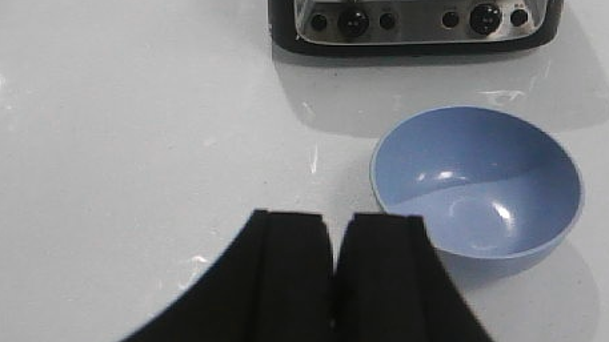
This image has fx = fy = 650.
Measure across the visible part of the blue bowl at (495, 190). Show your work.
Actual size ≈ 13.4 cm
Edge pixels: (376, 149), (576, 216)
Size in the image = √((576 - 376)² + (216 - 149)²) = 211 px
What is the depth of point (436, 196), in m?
0.479
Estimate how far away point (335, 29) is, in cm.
57.7
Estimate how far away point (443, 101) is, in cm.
56.6
